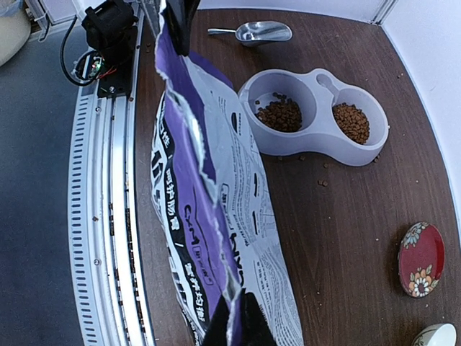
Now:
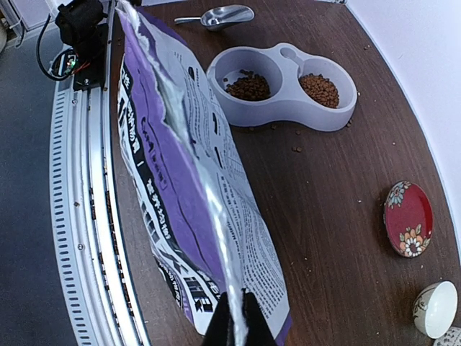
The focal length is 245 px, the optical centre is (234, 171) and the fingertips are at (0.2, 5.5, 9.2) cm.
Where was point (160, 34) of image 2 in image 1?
[204, 76]
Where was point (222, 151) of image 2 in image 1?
[258, 211]
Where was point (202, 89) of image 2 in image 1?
[243, 141]
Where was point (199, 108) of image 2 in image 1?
[243, 175]
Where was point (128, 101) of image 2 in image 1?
[167, 165]
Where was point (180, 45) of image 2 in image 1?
[224, 87]
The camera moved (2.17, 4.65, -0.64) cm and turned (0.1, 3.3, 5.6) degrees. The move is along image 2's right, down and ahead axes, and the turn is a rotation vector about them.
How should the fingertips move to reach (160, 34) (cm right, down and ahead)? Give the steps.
In image 1: (204, 76)
Lens distortion: too large to triangulate
Depth ~ 16.9 cm
Right of the camera ~ -5.9 cm
Down from the camera ~ -11.0 cm
Offset = (right, down, depth) - fingertips = (-5.9, -11.0, 16.9) - (0.2, 5.5, 9.2) = (-6.1, -16.5, 7.7) cm
Between the fingers? no
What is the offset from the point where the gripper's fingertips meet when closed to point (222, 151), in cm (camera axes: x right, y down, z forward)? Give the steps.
In image 1: (258, 211)
Lens distortion: small
Without the rotation = (258, 211) rotated by (-0.1, -3.3, -5.6) degrees = (248, 209)
Parallax in y = 209 - 151 = 58 px
Pixels from centre = 209 - 171 = 38 px
Depth = (focal length * move down - pixels from centre * move ahead) / parallax = (245 * 4.65 - 38 * (-0.64)) / 58 = (1139.25 - (-24.32)) / 58 = 1163.57 / 58 = 20.1 cm
Right of the camera = (x - centre x) * depth / focal length = (222 - 234) * 20.1 / 245 = -1.0 cm
Down from the camera = (y - centre y) * depth / focal length = (151 - 171) * 20.1 / 245 = -1.6 cm
Offset = (right, down, depth) - fingertips = (-1.0, -1.6, 20.1) - (0.2, 5.5, 9.2) = (-1.2, -7.1, 10.9) cm
Between the fingers? no
